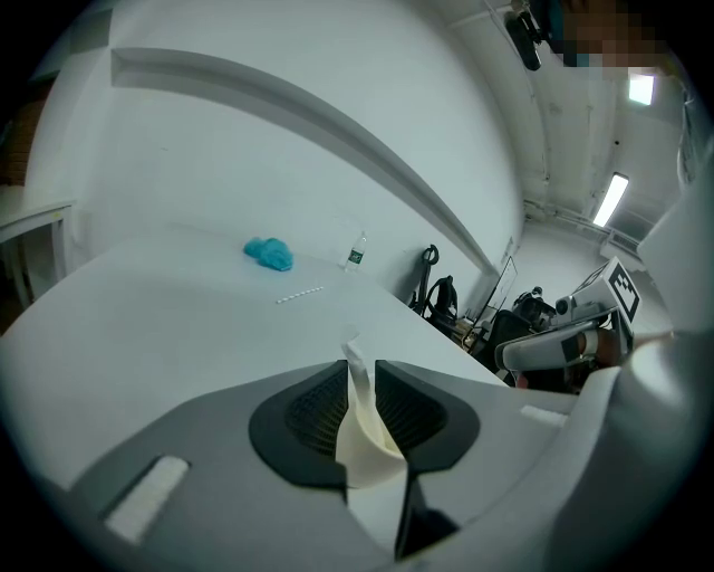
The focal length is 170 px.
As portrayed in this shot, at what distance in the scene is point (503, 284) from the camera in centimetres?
241.5

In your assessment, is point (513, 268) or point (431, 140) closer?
point (431, 140)

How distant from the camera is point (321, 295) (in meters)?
0.484

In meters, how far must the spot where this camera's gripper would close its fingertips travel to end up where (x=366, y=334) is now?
0.283

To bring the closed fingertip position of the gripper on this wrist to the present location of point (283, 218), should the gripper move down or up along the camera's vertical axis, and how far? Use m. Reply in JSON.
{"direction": "up", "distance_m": 0.399}

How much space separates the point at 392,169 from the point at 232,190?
0.956m

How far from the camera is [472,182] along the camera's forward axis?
1.276 m

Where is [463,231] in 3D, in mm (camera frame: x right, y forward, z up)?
(1127, 1604, 556)

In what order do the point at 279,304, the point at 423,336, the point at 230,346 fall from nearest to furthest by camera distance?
the point at 230,346 < the point at 279,304 < the point at 423,336

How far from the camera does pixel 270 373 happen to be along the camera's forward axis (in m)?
0.193

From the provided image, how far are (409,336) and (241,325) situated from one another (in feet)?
1.351

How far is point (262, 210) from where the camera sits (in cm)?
74.7

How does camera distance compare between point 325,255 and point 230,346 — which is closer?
point 230,346

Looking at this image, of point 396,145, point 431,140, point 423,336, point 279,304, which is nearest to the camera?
point 279,304

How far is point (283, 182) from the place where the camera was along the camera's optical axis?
0.740 meters

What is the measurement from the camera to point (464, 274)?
86.54 inches

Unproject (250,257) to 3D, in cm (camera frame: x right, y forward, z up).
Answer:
(-37.3, 51.7, 8.9)

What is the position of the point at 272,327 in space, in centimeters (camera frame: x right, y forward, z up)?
(-15.4, 27.6, -8.0)

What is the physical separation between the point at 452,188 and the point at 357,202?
0.841 metres

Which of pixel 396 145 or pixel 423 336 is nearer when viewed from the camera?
pixel 423 336

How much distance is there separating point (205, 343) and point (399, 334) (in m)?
0.427

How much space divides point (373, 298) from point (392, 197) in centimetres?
82.1

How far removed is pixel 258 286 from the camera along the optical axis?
1.242ft

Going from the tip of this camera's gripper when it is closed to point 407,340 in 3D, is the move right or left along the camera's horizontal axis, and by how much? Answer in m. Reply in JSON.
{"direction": "right", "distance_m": 0.125}

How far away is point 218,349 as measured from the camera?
0.597ft

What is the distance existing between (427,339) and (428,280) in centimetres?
139.5

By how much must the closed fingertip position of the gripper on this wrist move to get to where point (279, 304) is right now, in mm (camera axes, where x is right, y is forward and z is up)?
(-184, 241, 7)
